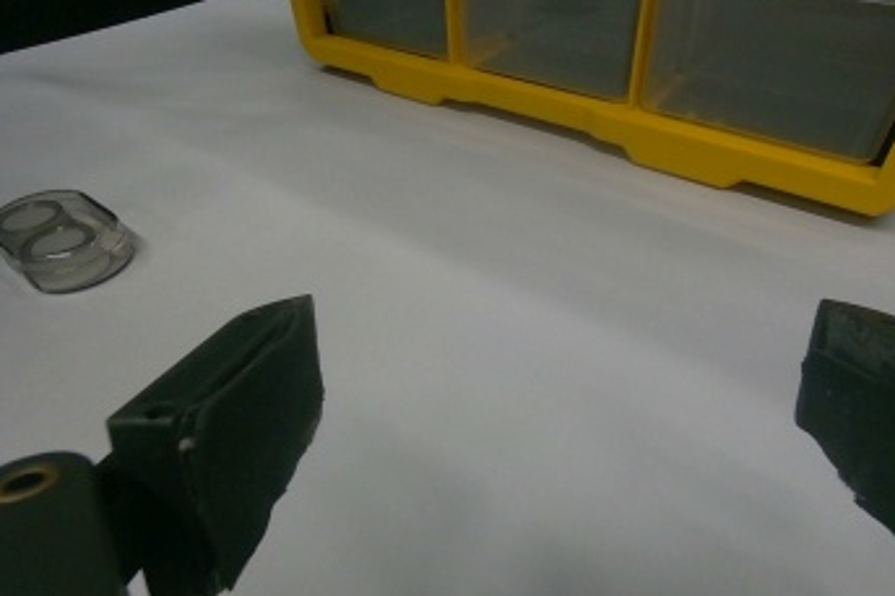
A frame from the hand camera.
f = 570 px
Operator: So how far away from us is the case seen at (61,240) in this picture, in millimeters? Roughly is fine.
Robot: 233
Operator: Tell me the width of the case seen at (61,240) in the real world. Measure in millimeters. Roughly is fine.
Robot: 42
